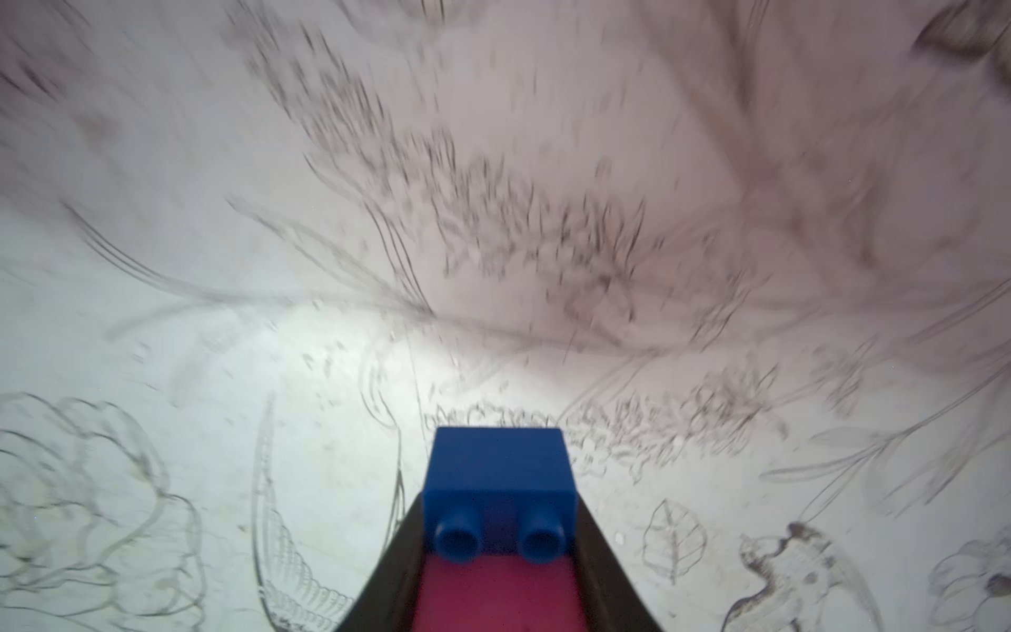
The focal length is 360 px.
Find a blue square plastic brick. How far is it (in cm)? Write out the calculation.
Position in the image: (500, 496)
Endpoints: (422, 495), (577, 495)
Span in pixels = 577 − 422 = 155 px
Real span ≈ 3.2 cm
Distance = focal length × real span ÷ span in pixels = 360 × 3.2 ÷ 155 = 7.4 cm
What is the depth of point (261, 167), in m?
0.129
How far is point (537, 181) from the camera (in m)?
0.137
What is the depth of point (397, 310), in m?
0.144
